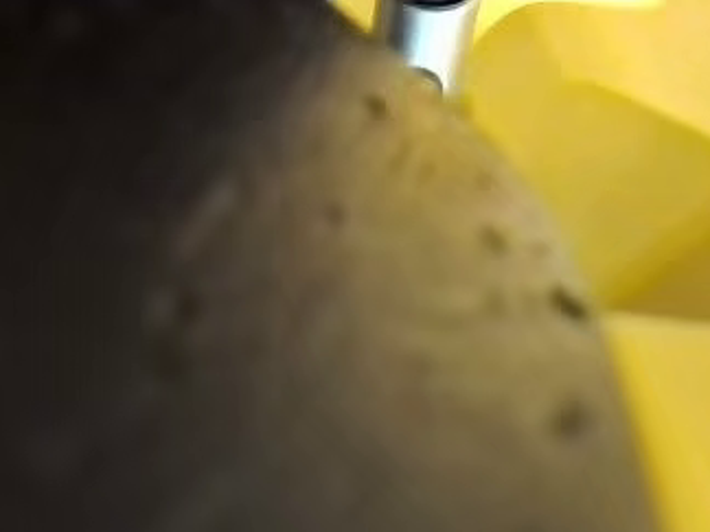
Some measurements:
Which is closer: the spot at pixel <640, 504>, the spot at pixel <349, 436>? The spot at pixel <349, 436>
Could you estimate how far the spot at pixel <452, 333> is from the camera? Approx. 6.6 cm
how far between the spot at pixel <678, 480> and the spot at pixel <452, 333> Approx. 6.9 cm
